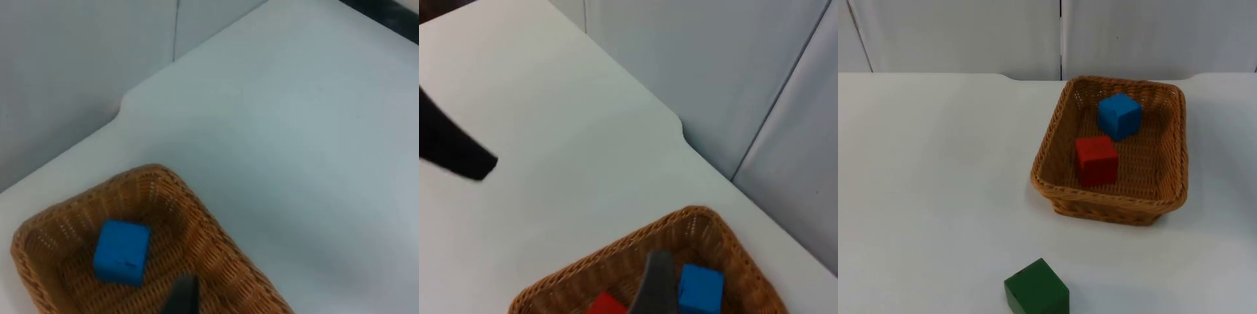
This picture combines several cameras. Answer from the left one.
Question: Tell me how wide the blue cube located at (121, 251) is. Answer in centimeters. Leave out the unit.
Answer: 5.2

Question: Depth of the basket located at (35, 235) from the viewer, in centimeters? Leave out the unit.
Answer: 46.4

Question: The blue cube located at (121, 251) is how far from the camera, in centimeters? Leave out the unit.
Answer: 45.2

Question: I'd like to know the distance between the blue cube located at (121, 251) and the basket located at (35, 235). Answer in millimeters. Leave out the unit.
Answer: 93

